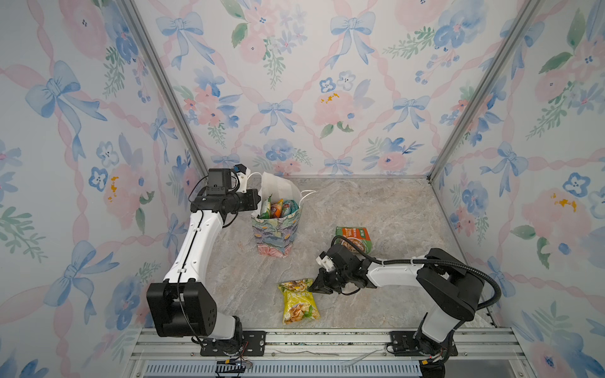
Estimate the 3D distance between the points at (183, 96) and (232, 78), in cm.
21.7
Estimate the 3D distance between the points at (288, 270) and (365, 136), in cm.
68.3
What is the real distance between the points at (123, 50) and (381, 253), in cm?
111.1
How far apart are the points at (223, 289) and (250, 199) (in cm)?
38.3
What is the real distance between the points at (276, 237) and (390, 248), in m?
0.48
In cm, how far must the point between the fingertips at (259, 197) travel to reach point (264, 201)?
5.8
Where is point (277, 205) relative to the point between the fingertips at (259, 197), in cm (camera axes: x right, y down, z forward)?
5.3, 2.9, 7.4
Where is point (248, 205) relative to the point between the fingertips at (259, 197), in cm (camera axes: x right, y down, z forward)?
-1.5, 2.4, -10.1
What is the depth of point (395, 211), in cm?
109.4
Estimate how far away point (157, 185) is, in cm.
86.2
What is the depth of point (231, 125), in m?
1.04
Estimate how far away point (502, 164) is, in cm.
82.8
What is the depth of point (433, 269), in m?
0.52
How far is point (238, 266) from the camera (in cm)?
92.8
